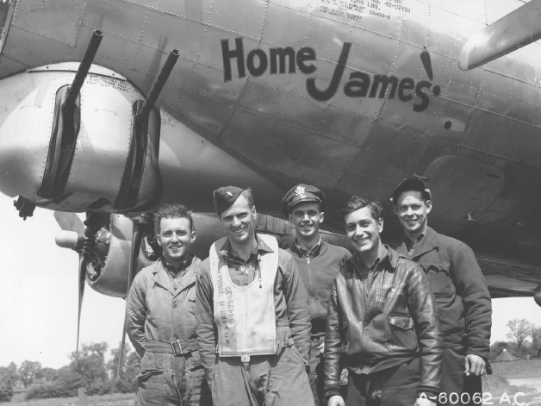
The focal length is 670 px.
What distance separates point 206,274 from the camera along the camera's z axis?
4.26 meters

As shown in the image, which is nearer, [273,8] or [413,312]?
[413,312]

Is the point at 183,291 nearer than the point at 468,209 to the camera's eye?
Yes

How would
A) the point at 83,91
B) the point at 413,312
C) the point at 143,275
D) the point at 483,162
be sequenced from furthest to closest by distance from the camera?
the point at 483,162 > the point at 83,91 > the point at 143,275 > the point at 413,312

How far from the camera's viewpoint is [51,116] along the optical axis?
21.4ft

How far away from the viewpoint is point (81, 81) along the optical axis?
254 inches

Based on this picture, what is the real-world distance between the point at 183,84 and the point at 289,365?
13.8 ft

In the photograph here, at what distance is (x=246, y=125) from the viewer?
773 cm

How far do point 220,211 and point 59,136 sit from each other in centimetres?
280

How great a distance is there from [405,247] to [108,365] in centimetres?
5545

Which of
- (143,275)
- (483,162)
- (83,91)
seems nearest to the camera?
(143,275)

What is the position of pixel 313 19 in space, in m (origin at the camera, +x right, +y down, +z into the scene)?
(0.48, -2.07, 7.61)

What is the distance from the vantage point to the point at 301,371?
4.01m

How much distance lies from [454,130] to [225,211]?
5.24m

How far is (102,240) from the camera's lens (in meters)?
12.9

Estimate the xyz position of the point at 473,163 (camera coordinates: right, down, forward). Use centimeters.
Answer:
(270, -53, 898)

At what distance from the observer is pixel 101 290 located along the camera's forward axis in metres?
13.0

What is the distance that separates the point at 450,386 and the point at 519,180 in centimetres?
577

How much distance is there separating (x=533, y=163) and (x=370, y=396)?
21.0ft

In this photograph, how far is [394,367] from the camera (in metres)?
4.04

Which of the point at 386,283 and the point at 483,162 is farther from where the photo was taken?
the point at 483,162

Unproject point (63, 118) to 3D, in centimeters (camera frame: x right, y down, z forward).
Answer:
(-199, -81, 648)

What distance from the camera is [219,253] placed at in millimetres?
4297
